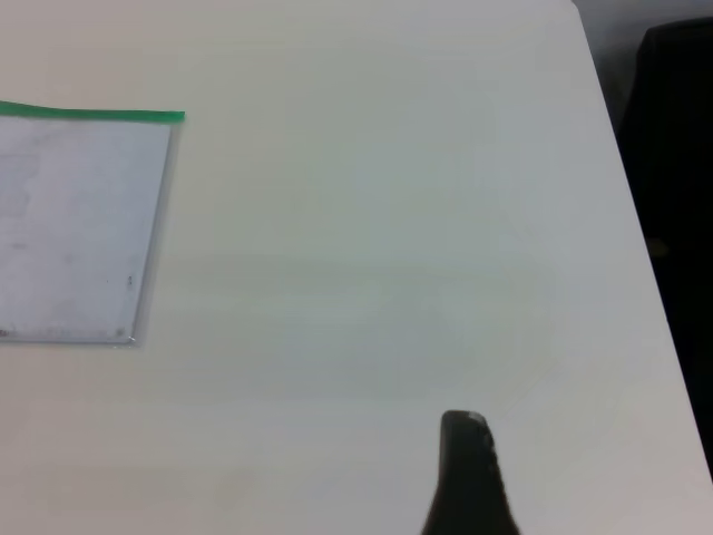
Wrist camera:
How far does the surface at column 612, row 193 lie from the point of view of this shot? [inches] About 24.0 in
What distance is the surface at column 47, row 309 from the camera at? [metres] About 0.516 m
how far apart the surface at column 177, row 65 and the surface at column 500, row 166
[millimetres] About 324 mm
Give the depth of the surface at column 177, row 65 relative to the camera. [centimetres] About 66.1 cm
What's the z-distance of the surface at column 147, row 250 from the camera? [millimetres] About 548 mm
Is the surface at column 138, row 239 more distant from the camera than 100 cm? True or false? False
